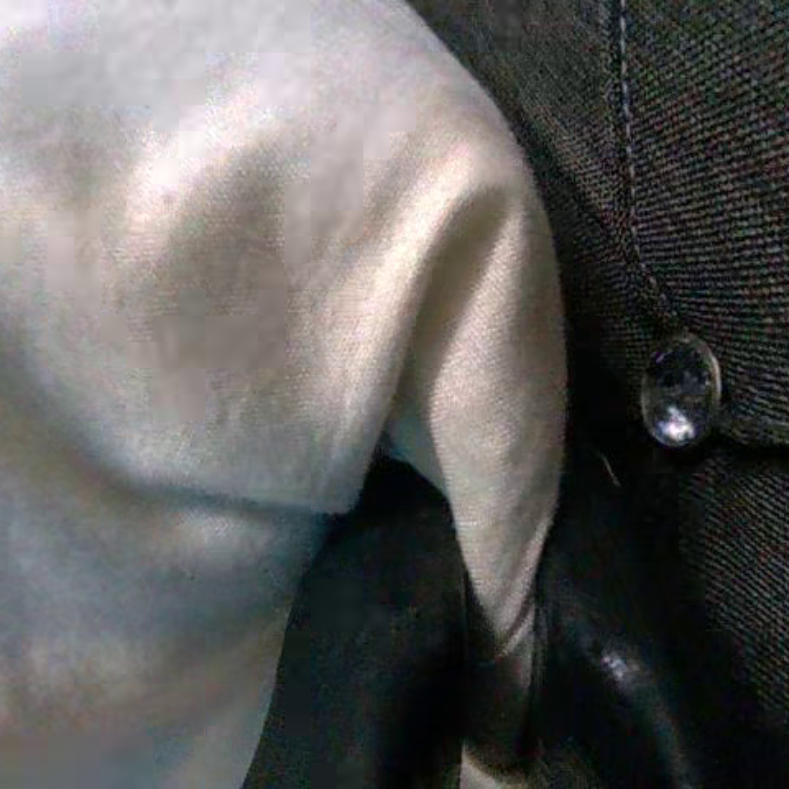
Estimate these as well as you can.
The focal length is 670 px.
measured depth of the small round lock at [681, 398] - 7.0 centimetres
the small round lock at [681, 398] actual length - 1.2 centimetres
